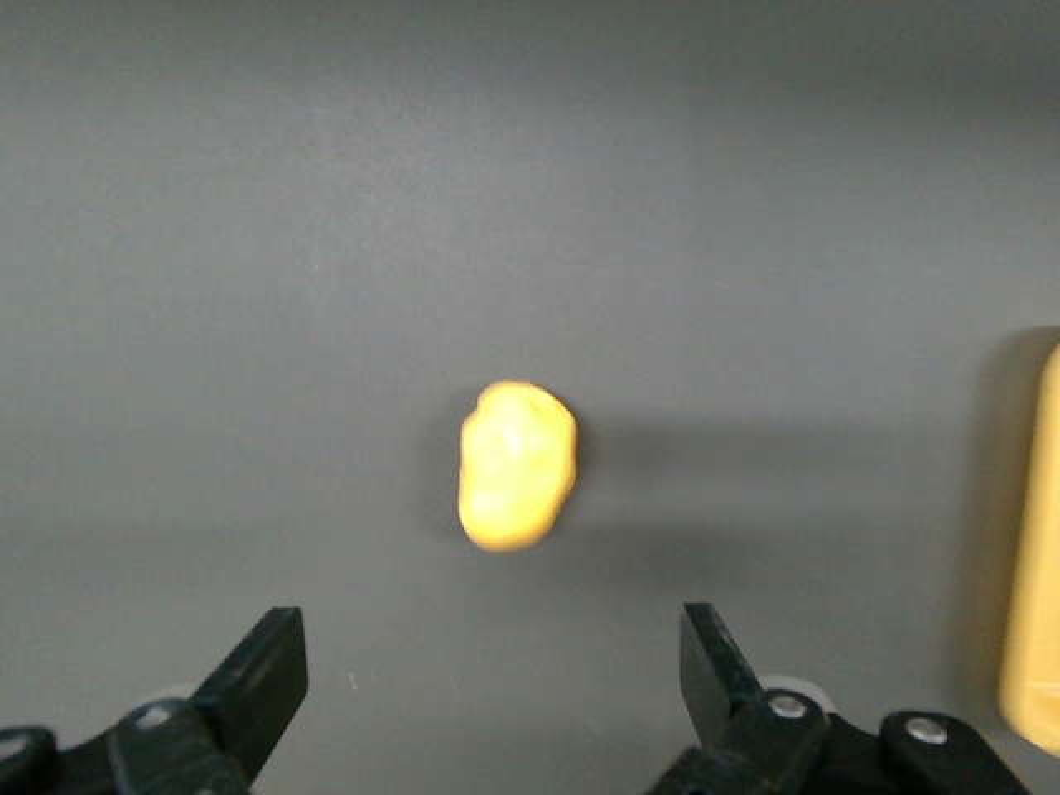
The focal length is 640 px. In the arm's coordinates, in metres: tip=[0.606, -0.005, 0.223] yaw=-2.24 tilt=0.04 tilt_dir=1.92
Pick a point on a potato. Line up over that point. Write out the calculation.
Potato: at (519, 466)
Spot straight below the gripper: (522, 482)
Offset right in the image ≈ -0.002 m
Offset up in the image ≈ 0.009 m
Image right, in the arm's axes = (cos(yaw), sin(yaw)) = (cos(-2.24), sin(-2.24)) = (-0.620, -0.784)
Image up, in the arm's axes = (-sin(yaw), cos(yaw)) = (0.784, -0.620)
Move = offset right × image right + offset up × image up = -0.002 × (-0.620, -0.784) + 0.009 × (0.784, -0.620) = (0.008, -0.004) m
New position = tip + move = (0.606, -0.005) + (0.008, -0.004) = (0.614, -0.009) m
Length of the move = √(0.008² + (-0.004)²) = 0.009 m
Lined up already (within 0.02 m)? 0.009 < 0.02, so yes
